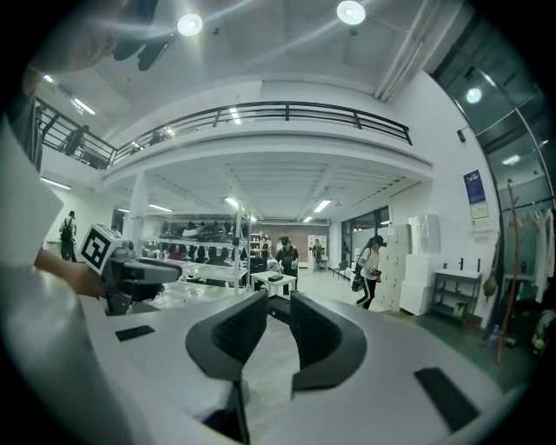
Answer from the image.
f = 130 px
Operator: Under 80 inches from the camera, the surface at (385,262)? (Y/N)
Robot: N.
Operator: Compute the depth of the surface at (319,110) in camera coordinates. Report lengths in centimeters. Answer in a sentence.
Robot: From the lens, the surface at (319,110) is about 193.7 centimeters away.
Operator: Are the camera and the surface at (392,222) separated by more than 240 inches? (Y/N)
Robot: N.
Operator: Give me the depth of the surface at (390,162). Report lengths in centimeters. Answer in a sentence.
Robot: The range from the camera to the surface at (390,162) is 156.8 centimeters.
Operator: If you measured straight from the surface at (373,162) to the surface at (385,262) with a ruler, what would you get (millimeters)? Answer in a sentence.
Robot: In the real scene, the surface at (373,162) and the surface at (385,262) are separated by 2330 millimeters, point to point.
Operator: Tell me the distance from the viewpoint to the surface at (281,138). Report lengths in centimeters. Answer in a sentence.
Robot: Seen from the camera, the surface at (281,138) lies at a depth of 164.7 centimeters.
